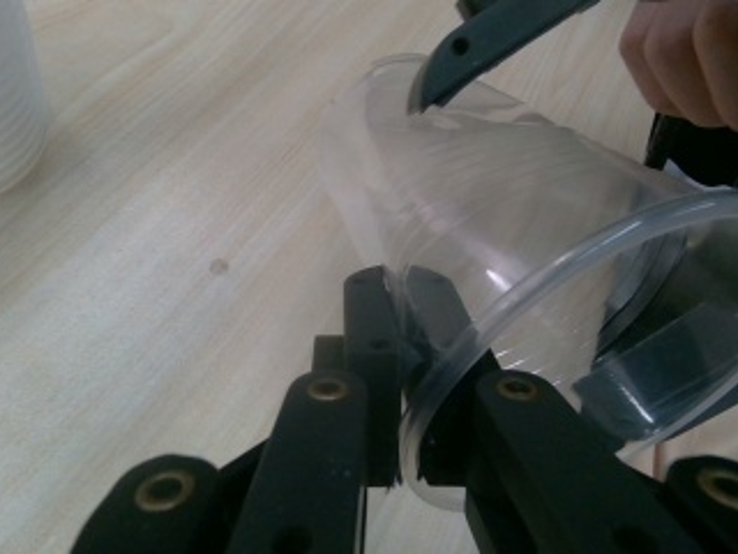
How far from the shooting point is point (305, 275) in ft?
0.61

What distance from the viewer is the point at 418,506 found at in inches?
6.59

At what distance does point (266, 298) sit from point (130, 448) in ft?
0.21

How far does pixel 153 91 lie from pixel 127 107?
13 mm

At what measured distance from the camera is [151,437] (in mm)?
144

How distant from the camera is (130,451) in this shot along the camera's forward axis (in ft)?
0.46

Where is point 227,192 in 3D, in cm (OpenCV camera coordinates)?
(-5.4, -3.2, 18.7)

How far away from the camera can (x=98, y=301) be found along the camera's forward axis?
15.3 cm

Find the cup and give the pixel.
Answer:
(552, 257)

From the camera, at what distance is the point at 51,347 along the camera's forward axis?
5.61 inches

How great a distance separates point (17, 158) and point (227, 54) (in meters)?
0.10

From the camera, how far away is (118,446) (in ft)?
0.46

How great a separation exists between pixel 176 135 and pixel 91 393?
10.0 centimetres

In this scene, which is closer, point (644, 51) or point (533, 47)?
point (644, 51)

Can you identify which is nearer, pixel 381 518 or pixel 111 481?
pixel 111 481

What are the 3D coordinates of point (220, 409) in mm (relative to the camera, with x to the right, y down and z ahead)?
(-47, 42, 155)

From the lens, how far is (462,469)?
81 millimetres

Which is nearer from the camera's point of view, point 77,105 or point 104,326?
point 104,326
